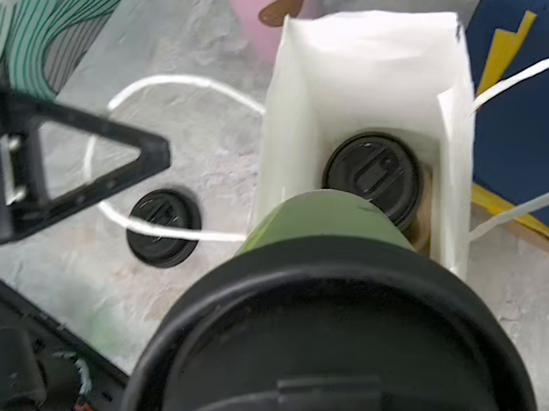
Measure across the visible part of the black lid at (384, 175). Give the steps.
Physical size ≈ 8.2 cm
Opposite edges: (336, 149), (421, 195)
Apparent size = √((421 − 336)² + (195 − 149)²) = 97 px
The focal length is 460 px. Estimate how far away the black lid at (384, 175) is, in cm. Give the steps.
Distance = focal length × physical size / apparent size = 460 × 8.2 / 97 = 38.9 cm
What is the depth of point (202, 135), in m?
0.599
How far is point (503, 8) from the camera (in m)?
0.487
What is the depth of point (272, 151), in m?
0.293
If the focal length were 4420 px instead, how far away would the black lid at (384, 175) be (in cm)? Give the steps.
Distance = focal length × physical size / apparent size = 4420 × 8.2 / 97 = 373.6 cm
